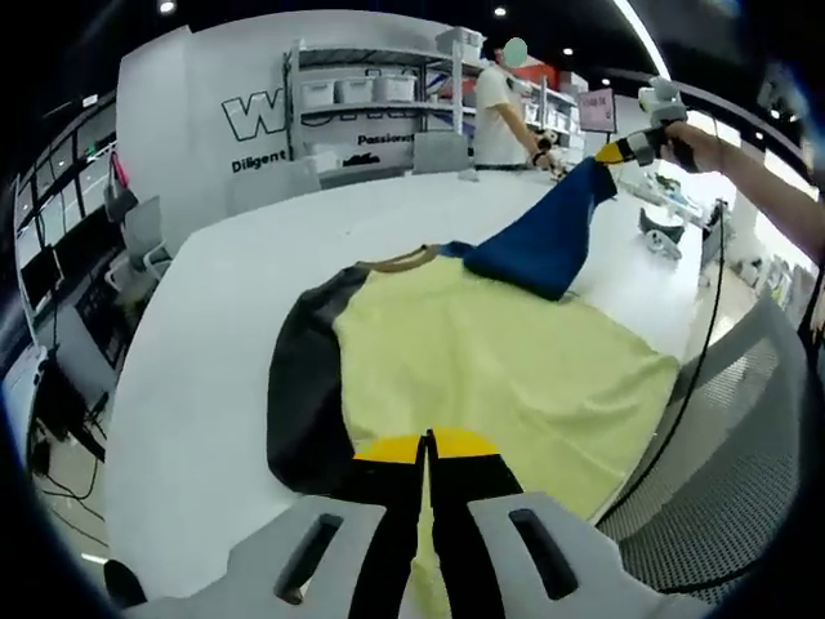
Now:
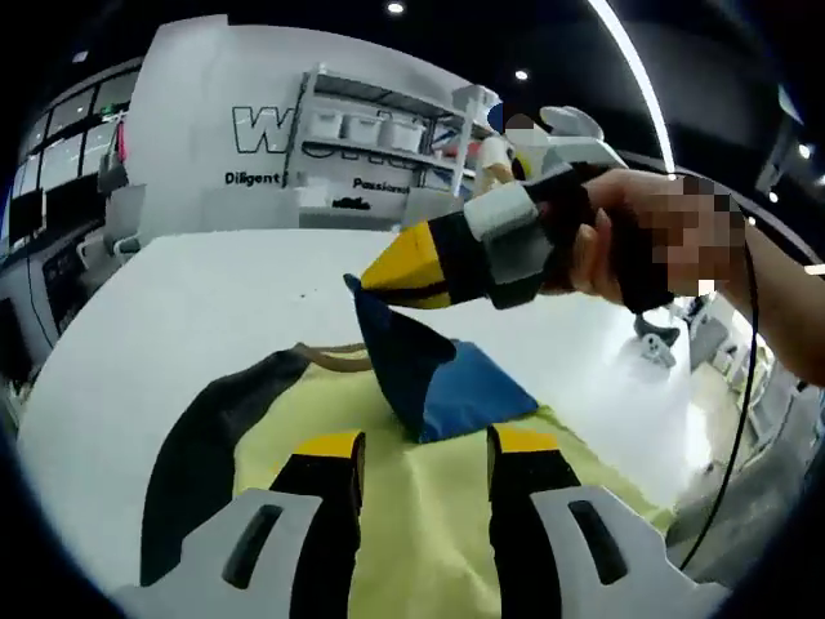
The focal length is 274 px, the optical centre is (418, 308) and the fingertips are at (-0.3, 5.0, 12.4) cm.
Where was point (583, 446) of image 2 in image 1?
[596, 311]
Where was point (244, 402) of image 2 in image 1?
[327, 304]
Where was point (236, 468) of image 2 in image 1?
[338, 335]
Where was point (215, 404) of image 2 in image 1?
[309, 307]
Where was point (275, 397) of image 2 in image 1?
[350, 296]
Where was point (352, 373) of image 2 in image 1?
[406, 271]
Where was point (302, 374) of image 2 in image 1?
[366, 279]
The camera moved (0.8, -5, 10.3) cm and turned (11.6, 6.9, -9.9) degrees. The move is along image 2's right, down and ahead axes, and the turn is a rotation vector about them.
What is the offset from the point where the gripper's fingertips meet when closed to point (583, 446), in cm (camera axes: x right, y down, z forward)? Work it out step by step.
In image 1: (596, 311)
Lens distortion: too large to triangulate
Depth by eye ~ 23.9 cm
Right of the camera ~ 18.6 cm
Down from the camera ~ 15.6 cm
Offset = (right, down, depth) - fingertips = (18.6, 15.6, 23.9) - (-0.3, 5.0, 12.4) = (18.9, 10.6, 11.5) cm
Between the fingers? no
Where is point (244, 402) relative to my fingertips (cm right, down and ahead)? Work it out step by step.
In image 1: (327, 304)
Lens distortion: too large to triangulate
Depth by eye ~ 19.5 cm
Right of the camera ~ -15.4 cm
Down from the camera ~ 8.3 cm
Offset = (right, down, depth) - fingertips = (-15.4, 8.3, 19.5) - (-0.3, 5.0, 12.4) = (-15.1, 3.3, 7.1) cm
Between the fingers? no
